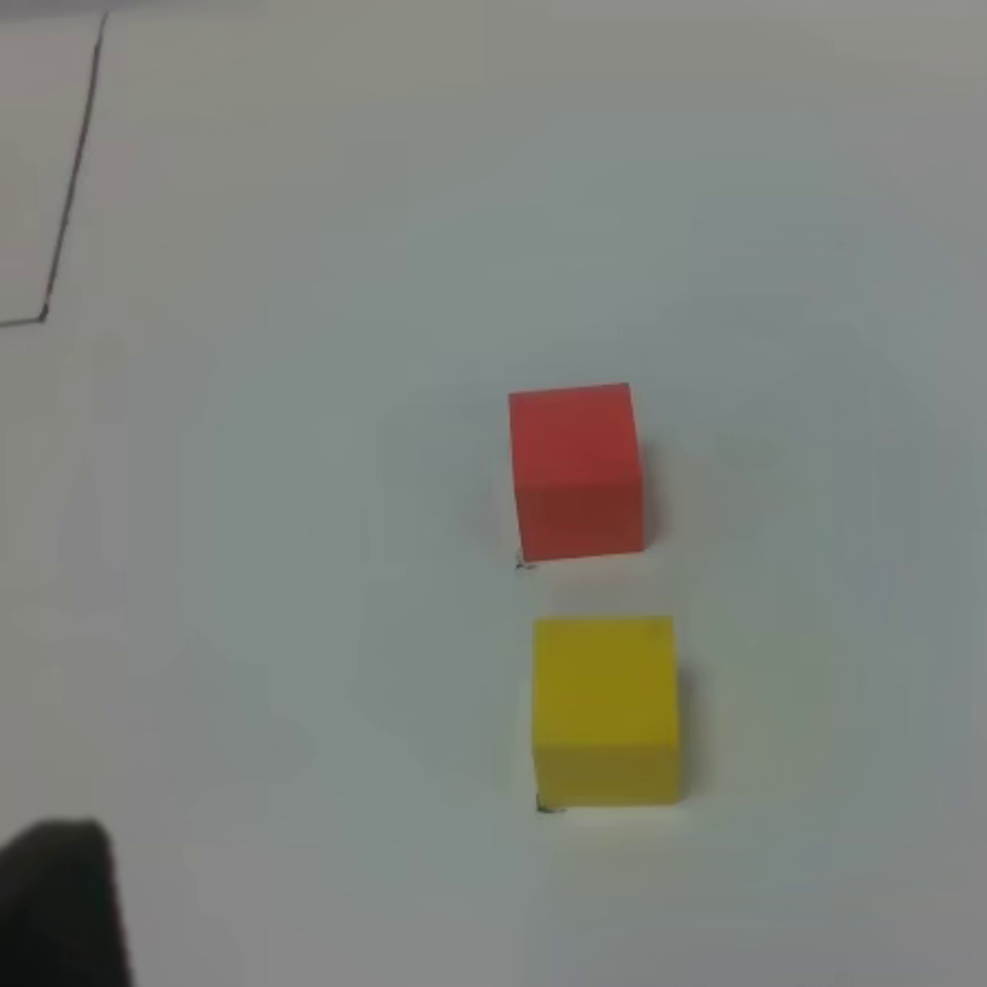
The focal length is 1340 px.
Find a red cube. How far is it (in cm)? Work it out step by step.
Location: (572, 467)
Endpoints: (570, 387), (585, 556)
Span in the image = √((585 - 570)² + (556 - 387)²) = 170 px
Physical span ≈ 5.4 cm
Distance from the camera = focal length × physical span / span in the image = 1340 × 5.4 / 170 = 42.6 cm
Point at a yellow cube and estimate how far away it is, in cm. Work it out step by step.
Location: (610, 708)
Endpoints: (605, 619), (608, 806)
Span in the image = √((608 - 605)² + (806 - 619)²) = 187 px
Physical span ≈ 5.2 cm
Distance from the camera = focal length × physical span / span in the image = 1340 × 5.2 / 187 = 37.3 cm
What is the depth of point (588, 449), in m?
0.41
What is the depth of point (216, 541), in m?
0.45
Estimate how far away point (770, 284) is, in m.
0.51
